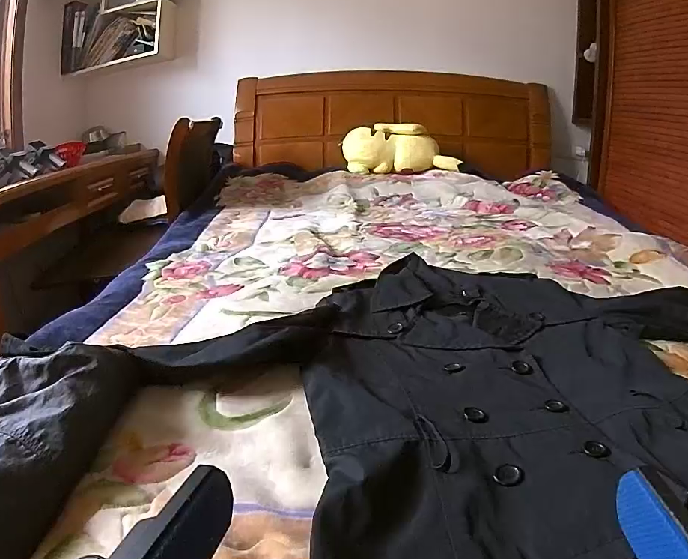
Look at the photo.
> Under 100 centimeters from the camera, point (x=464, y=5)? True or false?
False.
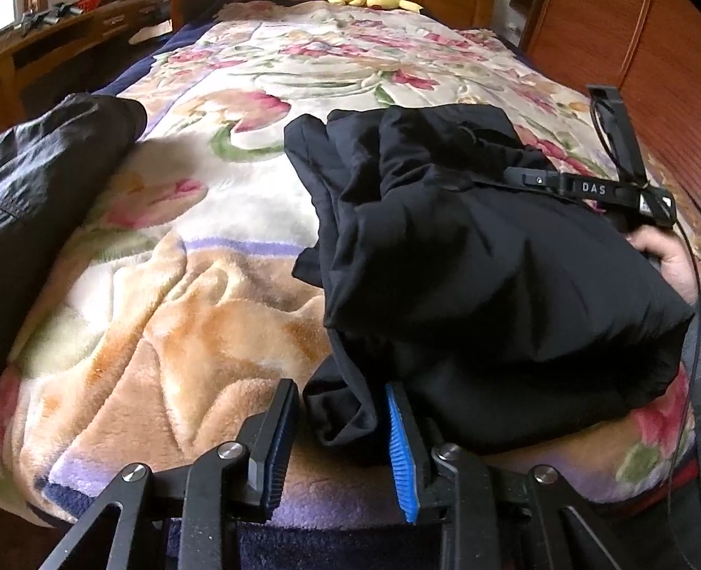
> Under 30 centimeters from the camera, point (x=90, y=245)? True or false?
True.
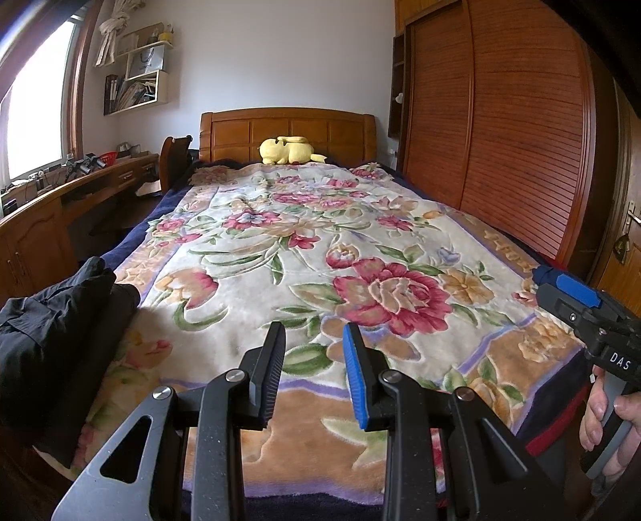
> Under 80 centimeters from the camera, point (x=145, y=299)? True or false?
True.
